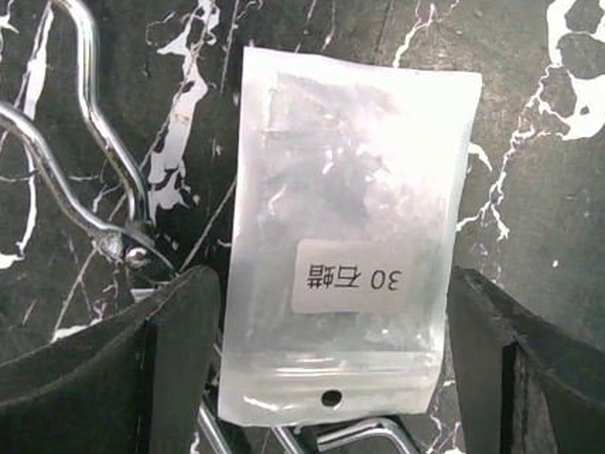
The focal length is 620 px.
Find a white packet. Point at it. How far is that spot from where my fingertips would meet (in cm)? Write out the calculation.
Where the fingertips would meet: at (329, 281), depth ≈ 14.9 cm
White packet: at (354, 130), depth ≈ 15.0 cm
Ahead = object depth - fingertip depth = 15.0 - 14.9 = 0.1 cm
Right of the fingertips ≈ 0.6 cm
Down from the fingertips ≈ -3.7 cm
Total distance = sqrt(ahead^2 + right^2 + down^2) = sqrt(0.1^2 + 0.6^2 + (-3.7)^2) = 3.7 cm
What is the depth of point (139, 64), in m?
0.147
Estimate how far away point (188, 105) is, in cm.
15.1
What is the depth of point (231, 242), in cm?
16.0
